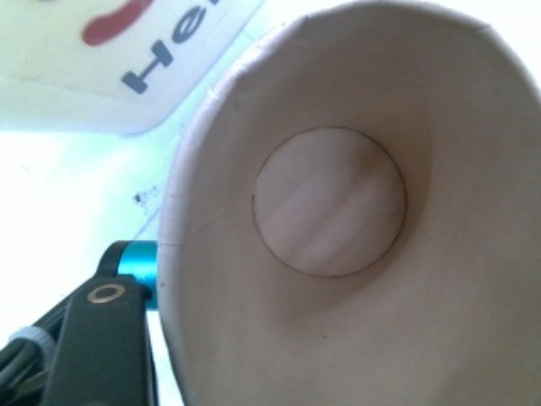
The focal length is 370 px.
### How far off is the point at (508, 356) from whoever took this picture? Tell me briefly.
From where the picture was taken, the point at (508, 356) is about 64mm away.

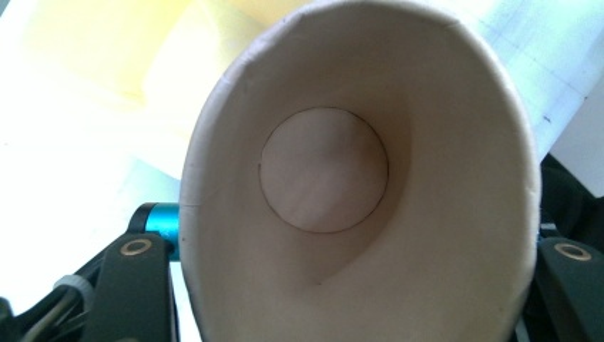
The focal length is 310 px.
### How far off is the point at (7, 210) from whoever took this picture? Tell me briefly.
From where the picture was taken, the point at (7, 210) is about 342mm away.

